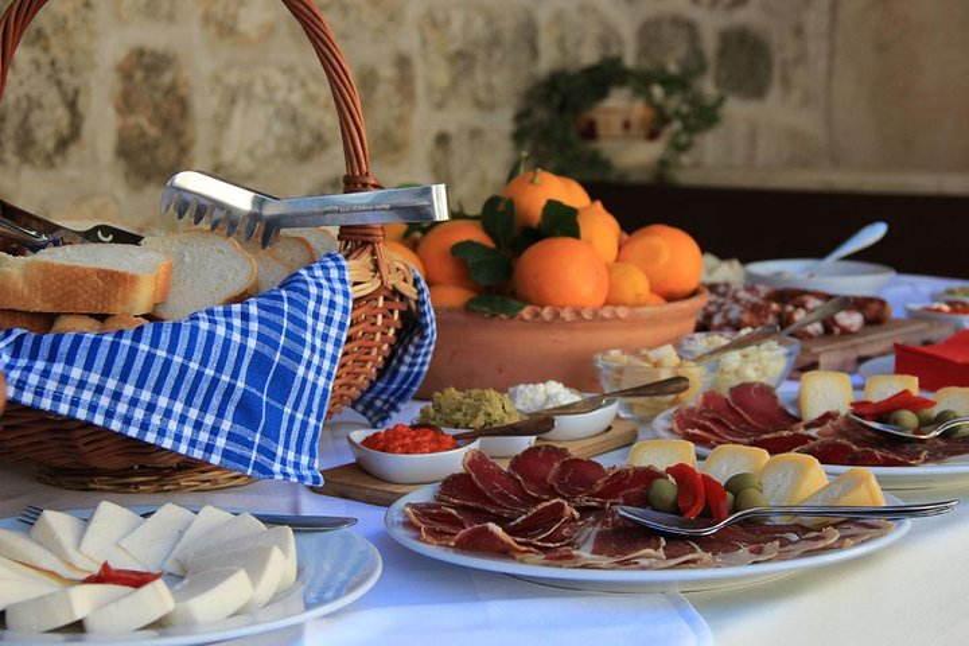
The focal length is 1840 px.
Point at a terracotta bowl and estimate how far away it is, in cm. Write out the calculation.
Pixel: (547, 343)
Endpoints: (431, 362), (695, 319)
Apparent span = sqrt((695 - 431)**2 + (362 - 319)**2) = 267 px
Physical span ~ 22.9 cm
Depth = focal length * physical span / apparent span = 1840 * 22.9 / 267 = 157.8 cm
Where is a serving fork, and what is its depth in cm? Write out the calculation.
Pixel: (259, 516)
Endpoints: (19, 516), (355, 524)
Apparent span = sqrt((355 - 19)**2 + (524 - 516)**2) = 336 px
Physical span ~ 20.1 cm
Depth = focal length * physical span / apparent span = 1840 * 20.1 / 336 = 110.1 cm
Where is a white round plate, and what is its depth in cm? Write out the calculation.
Pixel: (622, 578)
Endpoints: (392, 537), (901, 537)
Apparent span = 901 - 392 = 509 px
Physical span ~ 29.1 cm
Depth = focal length * physical span / apparent span = 1840 * 29.1 / 509 = 105.2 cm
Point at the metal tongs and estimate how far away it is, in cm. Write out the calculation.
Pixel: (294, 211)
Endpoints: (162, 203), (447, 209)
Apparent span = sqrt((447 - 162)**2 + (209 - 203)**2) = 285 px
Physical span ~ 20.6 cm
Depth = focal length * physical span / apparent span = 1840 * 20.6 / 285 = 133.0 cm
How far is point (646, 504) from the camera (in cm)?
112.3
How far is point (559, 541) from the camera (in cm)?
108.1
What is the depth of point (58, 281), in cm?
121.9
